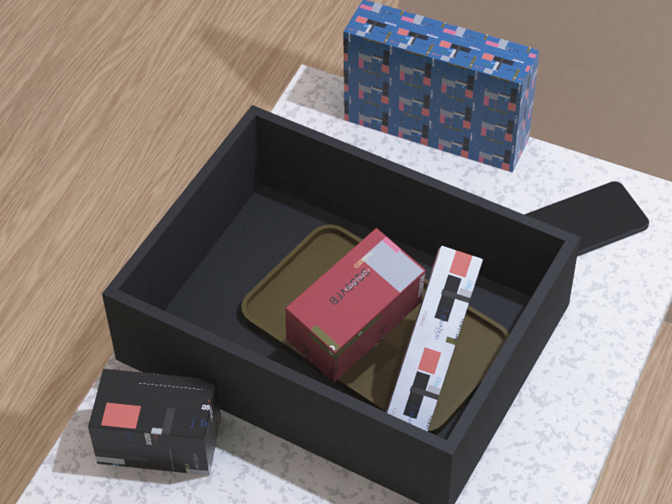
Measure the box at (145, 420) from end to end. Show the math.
Actual size ≈ 13.3 cm
Edge pixels: (91, 415), (219, 428)
Apparent size = √((219 - 91)² + (428 - 415)²) = 129 px
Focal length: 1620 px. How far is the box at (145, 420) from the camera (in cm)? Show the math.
Depth = focal length · actual size / apparent size = 1620 · 13.3 / 129 = 167.0 cm
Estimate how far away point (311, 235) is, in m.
1.83
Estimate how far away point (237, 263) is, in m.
1.82
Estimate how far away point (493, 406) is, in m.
1.62
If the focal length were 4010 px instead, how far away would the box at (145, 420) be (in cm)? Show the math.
Depth = focal length · actual size / apparent size = 4010 · 13.3 / 129 = 413.4 cm
